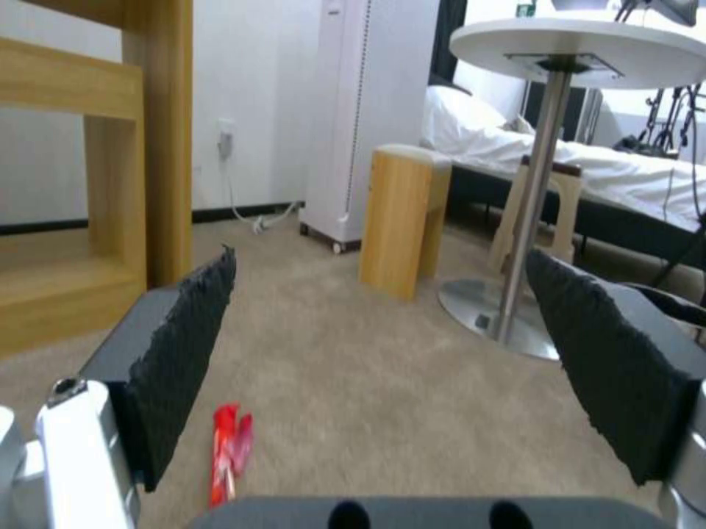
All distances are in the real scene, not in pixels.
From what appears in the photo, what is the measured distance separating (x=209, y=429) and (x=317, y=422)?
0.712 feet

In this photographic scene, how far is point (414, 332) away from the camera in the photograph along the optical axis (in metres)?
1.167

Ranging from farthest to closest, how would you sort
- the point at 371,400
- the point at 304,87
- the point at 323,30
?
1. the point at 304,87
2. the point at 323,30
3. the point at 371,400

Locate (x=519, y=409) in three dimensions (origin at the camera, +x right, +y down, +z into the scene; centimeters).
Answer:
(42.9, 27.6, 91.5)

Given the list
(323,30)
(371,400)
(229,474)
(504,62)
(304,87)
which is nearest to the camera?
(229,474)

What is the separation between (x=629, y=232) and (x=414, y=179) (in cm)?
124.2

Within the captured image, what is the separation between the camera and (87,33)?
1235mm

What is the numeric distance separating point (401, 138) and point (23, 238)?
1.407 metres

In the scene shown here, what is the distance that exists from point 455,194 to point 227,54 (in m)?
1.643

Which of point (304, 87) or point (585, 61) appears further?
point (304, 87)

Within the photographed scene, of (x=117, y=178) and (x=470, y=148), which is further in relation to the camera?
(x=470, y=148)

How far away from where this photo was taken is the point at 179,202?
0.954 m

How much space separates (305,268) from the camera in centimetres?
147.4

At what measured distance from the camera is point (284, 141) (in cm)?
202.5

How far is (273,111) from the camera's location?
191.9 centimetres

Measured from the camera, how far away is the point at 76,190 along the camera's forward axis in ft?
4.398

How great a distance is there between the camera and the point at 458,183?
254.2cm

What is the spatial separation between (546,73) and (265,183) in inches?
54.92

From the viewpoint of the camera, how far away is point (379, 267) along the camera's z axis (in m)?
1.377

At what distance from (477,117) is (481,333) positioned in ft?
4.993

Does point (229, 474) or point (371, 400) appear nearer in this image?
point (229, 474)

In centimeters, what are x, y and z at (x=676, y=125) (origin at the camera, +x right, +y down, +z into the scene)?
(316.3, -103.3, 345.2)

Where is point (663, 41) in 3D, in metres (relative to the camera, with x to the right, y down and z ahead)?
(0.719, -0.390, 0.818)
